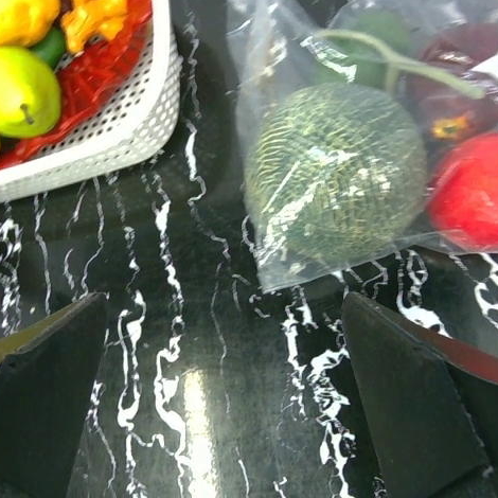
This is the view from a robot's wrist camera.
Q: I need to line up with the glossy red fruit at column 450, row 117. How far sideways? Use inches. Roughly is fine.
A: Right by 6 inches
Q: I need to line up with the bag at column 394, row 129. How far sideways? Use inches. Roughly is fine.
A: Right by 4 inches
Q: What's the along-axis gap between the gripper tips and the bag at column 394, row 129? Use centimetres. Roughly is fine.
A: 13 centimetres
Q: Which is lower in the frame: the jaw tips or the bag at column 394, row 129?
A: The jaw tips
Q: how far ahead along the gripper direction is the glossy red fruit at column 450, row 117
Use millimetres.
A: 156 millimetres
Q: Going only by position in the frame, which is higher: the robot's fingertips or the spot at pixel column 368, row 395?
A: The robot's fingertips
